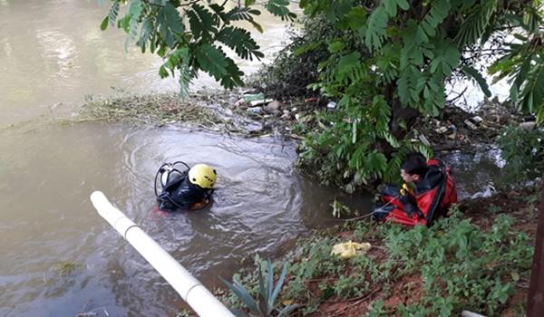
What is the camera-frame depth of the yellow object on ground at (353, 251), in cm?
332.2
